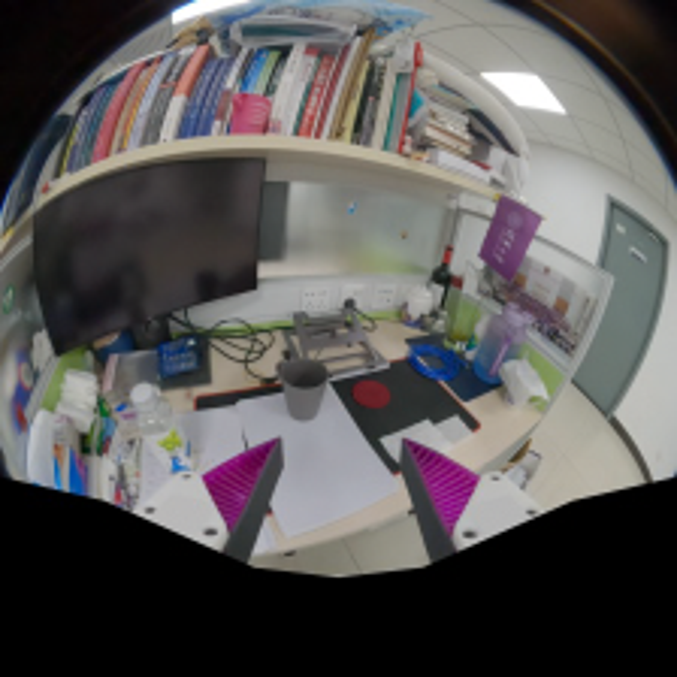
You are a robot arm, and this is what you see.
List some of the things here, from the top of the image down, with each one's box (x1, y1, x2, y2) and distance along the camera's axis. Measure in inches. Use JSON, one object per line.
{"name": "purple booklet", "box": [481, 196, 541, 281], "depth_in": 19.1}
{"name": "black desk mat", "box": [405, 335, 502, 402], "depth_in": 25.3}
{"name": "blue cable coil", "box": [408, 345, 462, 381], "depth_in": 28.1}
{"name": "gray cup", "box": [278, 360, 329, 420], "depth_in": 20.3}
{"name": "black desk mat", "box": [196, 360, 481, 471], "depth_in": 23.2}
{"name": "red round coaster", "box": [354, 381, 390, 408], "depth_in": 22.8}
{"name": "white paper sheet", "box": [236, 387, 399, 538], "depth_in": 16.0}
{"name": "white paper sheet", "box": [381, 420, 453, 462], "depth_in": 19.7}

